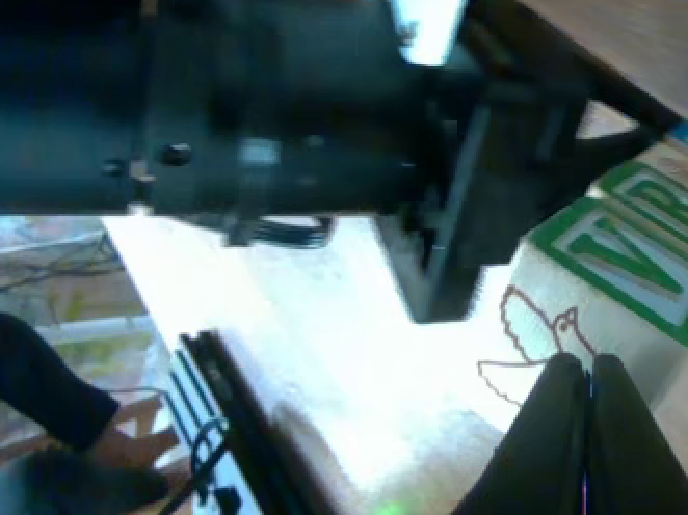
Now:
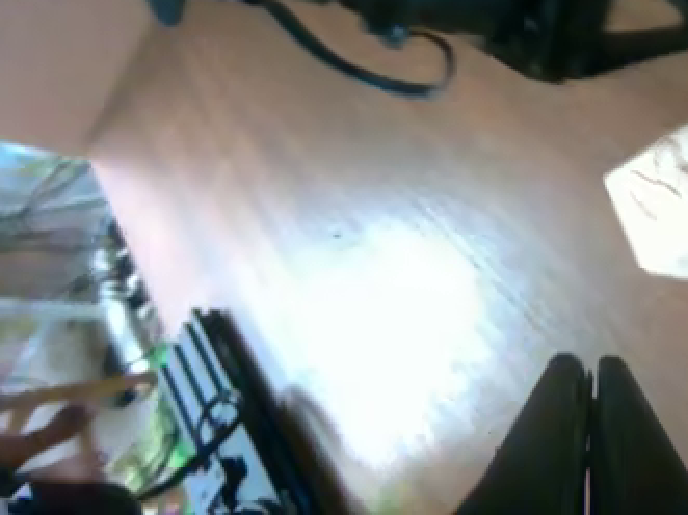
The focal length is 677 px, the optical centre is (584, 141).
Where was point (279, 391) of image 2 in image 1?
[269, 412]
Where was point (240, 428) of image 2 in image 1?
[227, 454]
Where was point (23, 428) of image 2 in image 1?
[152, 431]
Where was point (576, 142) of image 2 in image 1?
hidden
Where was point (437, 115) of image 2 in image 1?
hidden
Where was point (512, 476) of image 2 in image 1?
on the gripper
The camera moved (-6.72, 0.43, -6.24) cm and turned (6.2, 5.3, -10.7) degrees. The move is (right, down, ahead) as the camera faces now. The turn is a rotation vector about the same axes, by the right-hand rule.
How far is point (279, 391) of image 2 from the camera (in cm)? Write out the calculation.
Same point in image 1: (269, 412)
Lens distortion: small
Corrected for the turn = (269, 412) rotated by (-6.2, -5.3, 10.7) degrees = (114, 441)
Parallax in x = 114 - 279 = -165 px
Pixels from centre = 114 - 584 = -470 px
Depth = (focal length * move right - pixels from centre * move ahead) / parallax = (677 * (-6.72) - (-470) * (-6.24)) / (-165) = (-4549.44 - 2932.8) / (-165) = -7482.24 / (-165) = 45.3 cm
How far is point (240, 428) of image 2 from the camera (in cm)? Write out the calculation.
Same point in image 1: (227, 454)
Lens distortion: small
Corrected for the turn = (227, 454) rotated by (-6.2, -5.3, 10.7) degrees = (53, 482)
Parallax in x = 53 - 240 = -187 px
Pixels from centre = 53 - 584 = -531 px
Depth = (focal length * move right - pixels from centre * move ahead) / parallax = (677 * (-6.72) - (-531) * (-6.24)) / (-187) = (-4549.44 - 3313.44) / (-187) = -7862.88 / (-187) = 42.0 cm
